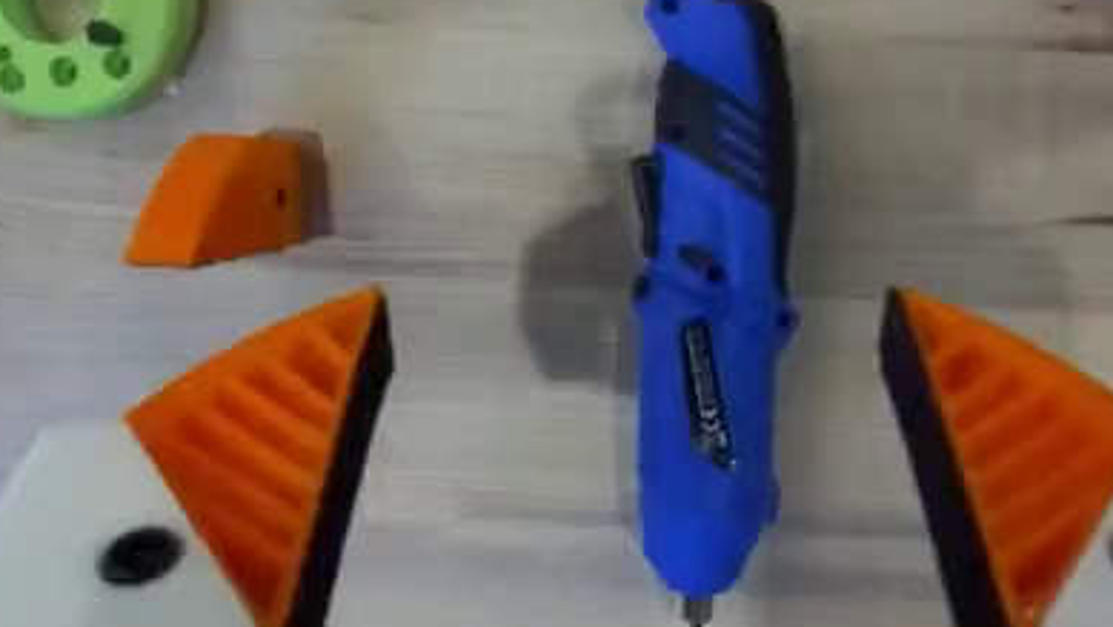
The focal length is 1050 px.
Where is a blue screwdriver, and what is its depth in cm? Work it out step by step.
Position in the image: (713, 176)
Opposite edges: (638, 321), (796, 318)
Size in the image = sqrt((796 - 638)^2 + (321 - 318)^2) = 158 px
Real size: about 5.3 cm
Distance = focal length * real size / size in the image = 1050 * 5.3 / 158 = 35.2 cm
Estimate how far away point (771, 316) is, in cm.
34.4
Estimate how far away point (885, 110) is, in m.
0.370
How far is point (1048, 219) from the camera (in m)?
0.372
